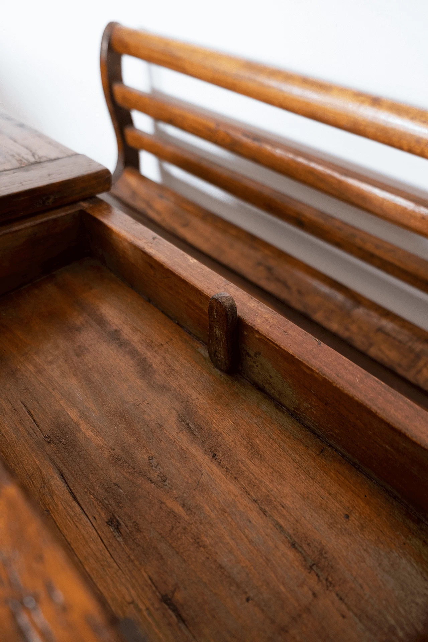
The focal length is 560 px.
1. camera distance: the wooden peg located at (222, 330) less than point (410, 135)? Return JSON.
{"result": true}
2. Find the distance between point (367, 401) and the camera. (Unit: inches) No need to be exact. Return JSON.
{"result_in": 17}
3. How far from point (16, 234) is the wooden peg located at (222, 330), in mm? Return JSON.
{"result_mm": 246}
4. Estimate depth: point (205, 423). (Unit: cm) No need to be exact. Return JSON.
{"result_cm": 50}
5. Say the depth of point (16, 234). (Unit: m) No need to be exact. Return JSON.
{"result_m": 0.58}
